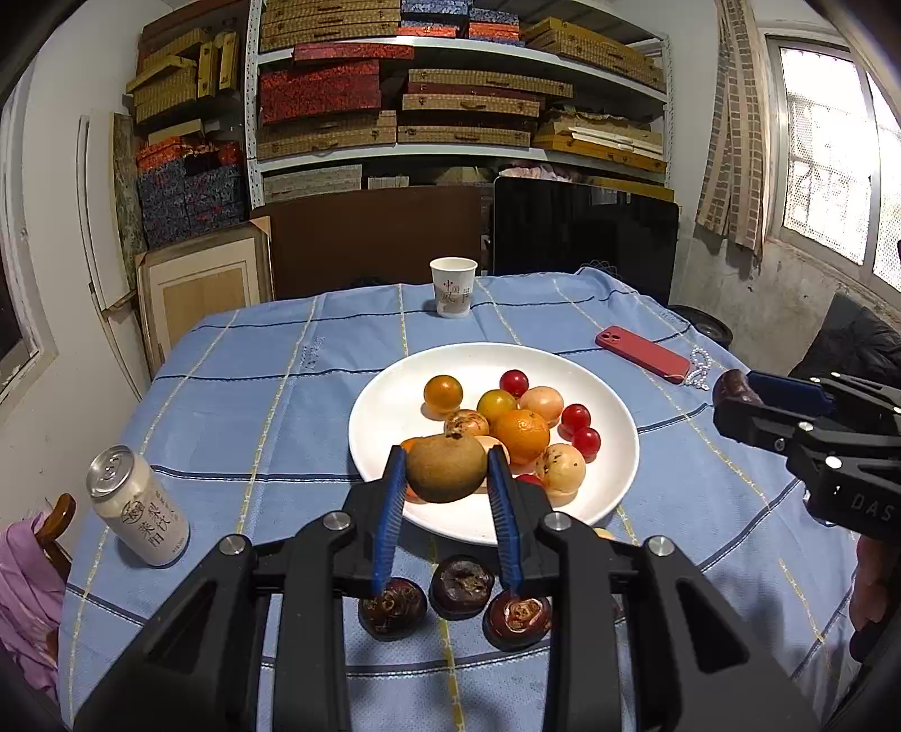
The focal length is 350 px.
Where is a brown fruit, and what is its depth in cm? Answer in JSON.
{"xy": [447, 467], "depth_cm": 11.0}
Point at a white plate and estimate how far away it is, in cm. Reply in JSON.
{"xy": [383, 394], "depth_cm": 33.6}
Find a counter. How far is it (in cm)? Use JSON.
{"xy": [253, 394], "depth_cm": 37.3}
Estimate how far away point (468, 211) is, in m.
1.251
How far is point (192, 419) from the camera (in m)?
0.322
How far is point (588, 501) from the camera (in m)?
0.243
